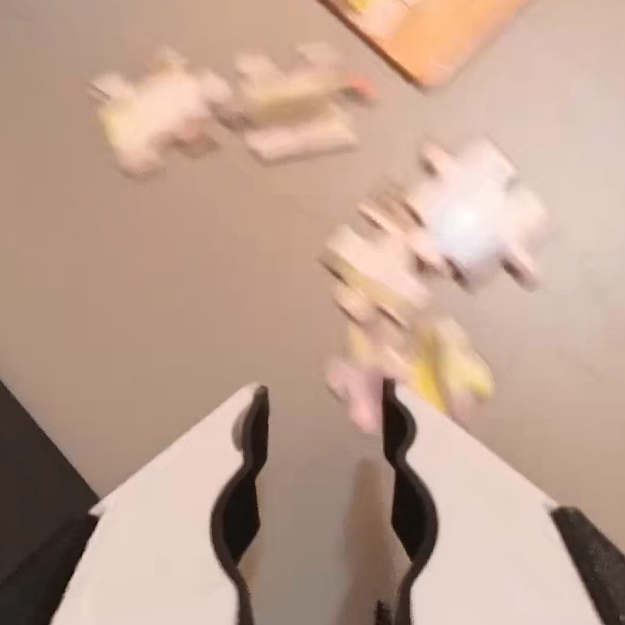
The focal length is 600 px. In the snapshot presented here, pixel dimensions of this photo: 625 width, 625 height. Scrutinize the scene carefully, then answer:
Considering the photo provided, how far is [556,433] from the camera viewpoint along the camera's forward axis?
171mm

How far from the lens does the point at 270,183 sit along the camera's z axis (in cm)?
21.0

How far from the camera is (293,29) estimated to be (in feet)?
0.742

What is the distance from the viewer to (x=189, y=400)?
19.0cm

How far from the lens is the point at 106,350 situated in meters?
0.199

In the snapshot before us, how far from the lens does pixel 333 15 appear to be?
226 millimetres

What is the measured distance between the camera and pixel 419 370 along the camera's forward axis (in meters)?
0.183

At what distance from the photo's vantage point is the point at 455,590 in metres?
0.072
